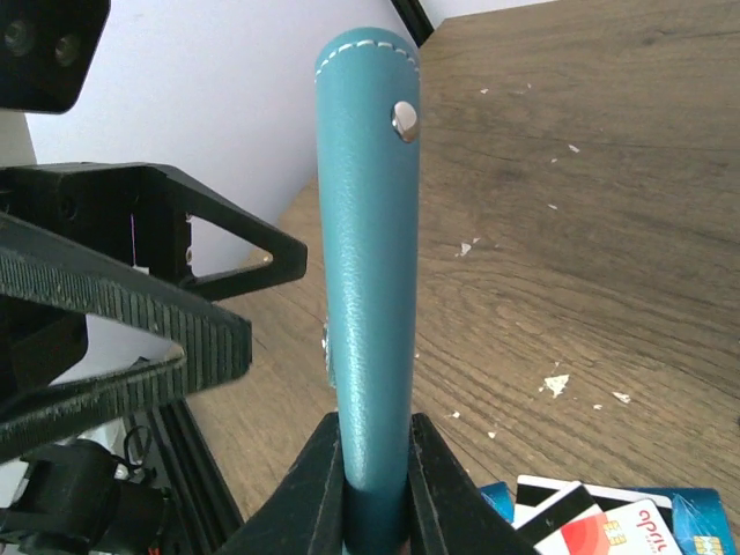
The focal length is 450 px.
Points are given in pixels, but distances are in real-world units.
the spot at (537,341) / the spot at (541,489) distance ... 106mm
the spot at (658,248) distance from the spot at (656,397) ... 114mm
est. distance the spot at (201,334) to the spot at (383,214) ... 61mm
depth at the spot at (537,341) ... 344mm
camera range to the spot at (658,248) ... 328mm
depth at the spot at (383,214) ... 72mm
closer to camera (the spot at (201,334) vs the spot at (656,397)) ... the spot at (201,334)
